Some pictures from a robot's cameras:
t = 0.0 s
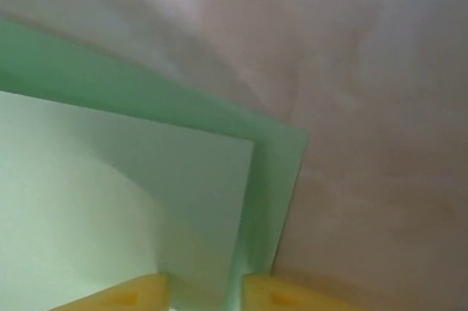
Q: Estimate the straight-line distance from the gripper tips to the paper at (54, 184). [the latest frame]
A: 3.7 cm
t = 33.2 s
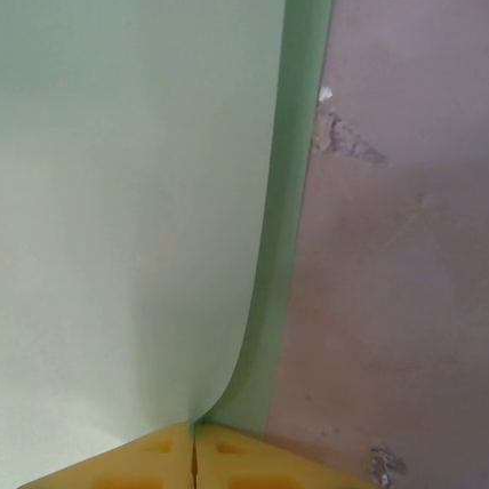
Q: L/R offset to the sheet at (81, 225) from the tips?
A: Left 2.2 cm
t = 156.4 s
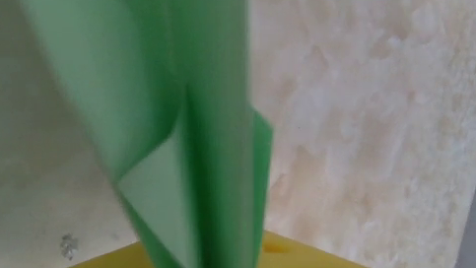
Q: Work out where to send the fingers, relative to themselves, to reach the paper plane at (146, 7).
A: Left 1.9 cm; up 4.9 cm; forward 3.9 cm
